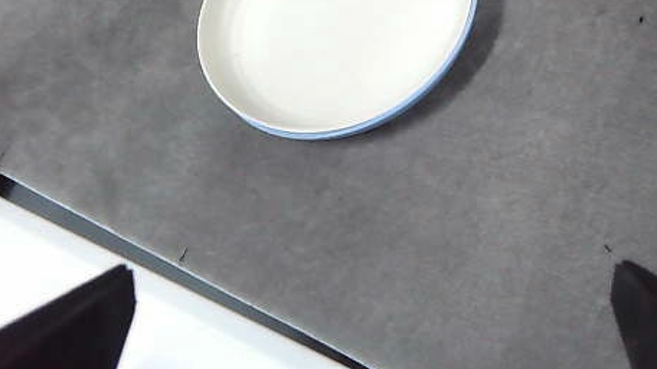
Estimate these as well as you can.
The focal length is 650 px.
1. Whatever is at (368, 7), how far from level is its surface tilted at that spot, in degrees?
2°.
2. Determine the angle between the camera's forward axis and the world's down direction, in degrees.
34°.
